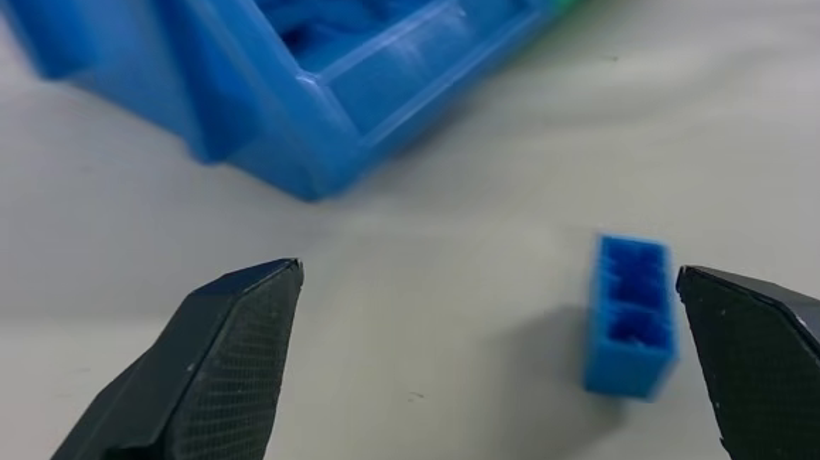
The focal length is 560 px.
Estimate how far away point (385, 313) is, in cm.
14.9
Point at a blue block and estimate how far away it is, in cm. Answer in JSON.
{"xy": [630, 322], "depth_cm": 12.2}
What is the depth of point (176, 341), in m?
0.067
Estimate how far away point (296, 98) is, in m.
0.138
